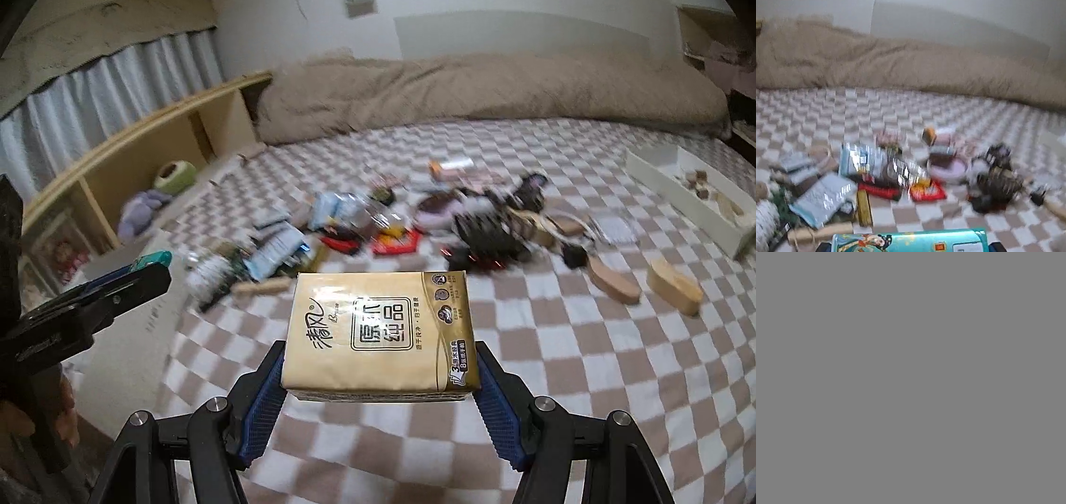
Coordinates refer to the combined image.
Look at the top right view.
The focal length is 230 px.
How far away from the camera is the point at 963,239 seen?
0.100 metres

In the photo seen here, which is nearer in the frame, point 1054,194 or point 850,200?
point 850,200

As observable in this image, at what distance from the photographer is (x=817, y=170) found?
39.2 centimetres

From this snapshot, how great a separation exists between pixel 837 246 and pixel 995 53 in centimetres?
131.1

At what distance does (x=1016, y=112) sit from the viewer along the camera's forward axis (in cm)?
96.6

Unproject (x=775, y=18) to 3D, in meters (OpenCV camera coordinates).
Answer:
(-0.659, -0.596, 0.928)

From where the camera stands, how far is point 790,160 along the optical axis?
42.2cm

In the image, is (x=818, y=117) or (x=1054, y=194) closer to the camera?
(x=1054, y=194)

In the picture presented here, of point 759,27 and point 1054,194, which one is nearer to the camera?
point 1054,194

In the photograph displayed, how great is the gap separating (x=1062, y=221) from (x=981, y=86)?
743 mm

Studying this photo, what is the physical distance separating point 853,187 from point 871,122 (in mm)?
319

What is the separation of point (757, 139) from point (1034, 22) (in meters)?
1.605

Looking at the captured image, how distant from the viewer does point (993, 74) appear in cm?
101.3

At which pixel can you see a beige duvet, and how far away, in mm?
[911,67], 989 mm

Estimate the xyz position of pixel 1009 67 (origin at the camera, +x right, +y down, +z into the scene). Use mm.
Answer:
(480, -318, 1053)

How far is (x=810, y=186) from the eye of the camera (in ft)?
1.152

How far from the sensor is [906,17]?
45.47 inches

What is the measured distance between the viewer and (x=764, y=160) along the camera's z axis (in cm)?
42.3
